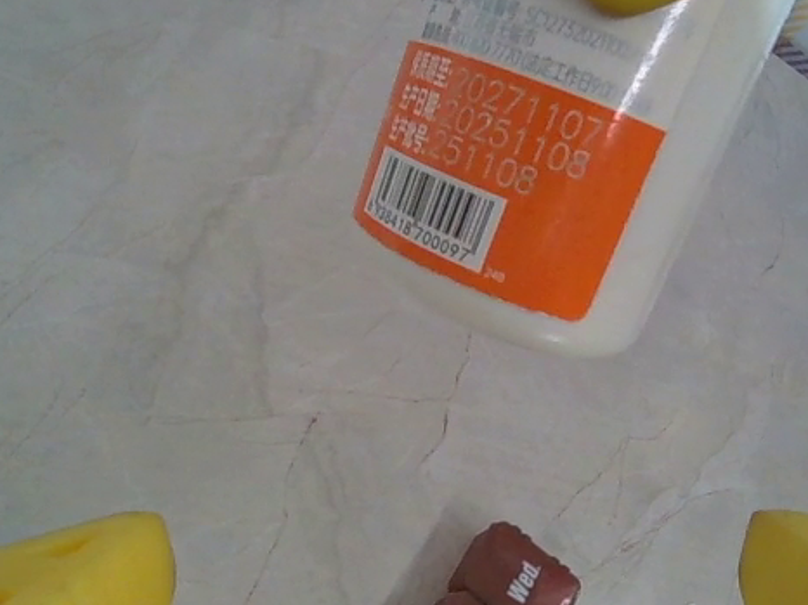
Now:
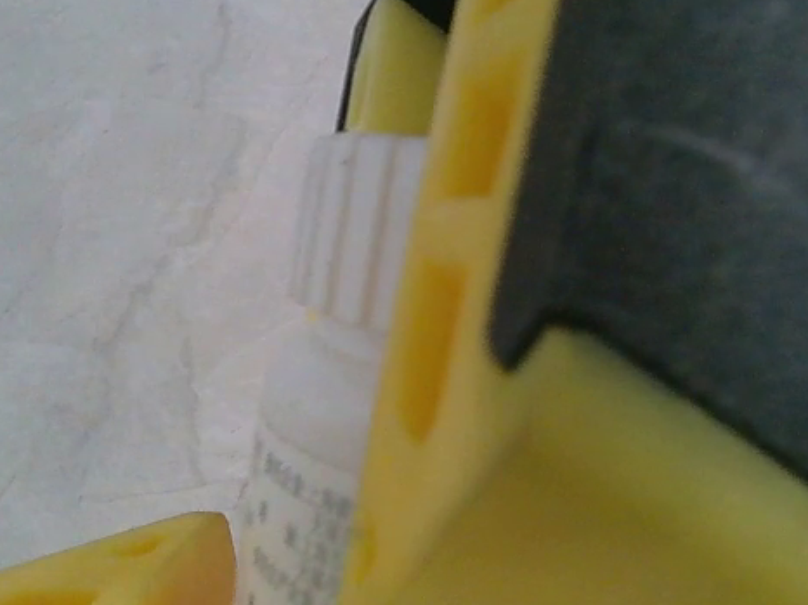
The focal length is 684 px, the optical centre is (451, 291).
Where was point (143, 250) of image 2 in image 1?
[217, 176]
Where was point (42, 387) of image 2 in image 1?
[113, 304]
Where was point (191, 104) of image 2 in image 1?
[269, 34]
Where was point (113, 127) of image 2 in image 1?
[191, 50]
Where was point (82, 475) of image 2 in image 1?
[150, 396]
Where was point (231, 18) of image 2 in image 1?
out of view
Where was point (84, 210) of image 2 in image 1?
[159, 131]
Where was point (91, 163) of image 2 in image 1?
[167, 84]
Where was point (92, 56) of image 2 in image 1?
out of view
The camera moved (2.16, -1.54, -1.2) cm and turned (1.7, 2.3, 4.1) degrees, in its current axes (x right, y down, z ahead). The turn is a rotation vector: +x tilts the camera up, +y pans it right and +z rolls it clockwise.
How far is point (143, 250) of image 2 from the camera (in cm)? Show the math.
Match in image 1: (217, 176)
Lens distortion: small
With the camera's turn undone = (217, 176) rotated by (-1.7, -2.3, -4.1) degrees = (180, 213)
Parallax in x = 180 − 143 = 37 px
Pixels from centre = 180 − 451 = -271 px
Depth = (focal length × move right − pixels from centre × move ahead) ÷ parallax = (684 × 2.16 − (-271) × (-1.2)) ÷ 37 = (1477.44 − 325.2) ÷ 37 = 1152.24 ÷ 37 = 31.1 cm
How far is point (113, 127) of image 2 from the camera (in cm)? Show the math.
Match in image 1: (191, 50)
Lens distortion: small
With the camera's turn undone = (191, 50) rotated by (-1.7, -2.3, -4.1) degrees = (146, 89)
Parallax in y = 89 − 127 = -38 px
Pixels from centre = 89 − 291 = -202 px
Depth = (focal length × move down − pixels from centre × move ahead) ÷ parallax = (684 × (-1.54) − (-202) × (-1.2)) ÷ (-38) = (-1053.36 − 242.4) ÷ (-38) = -1295.76 ÷ (-38) = 34.1 cm
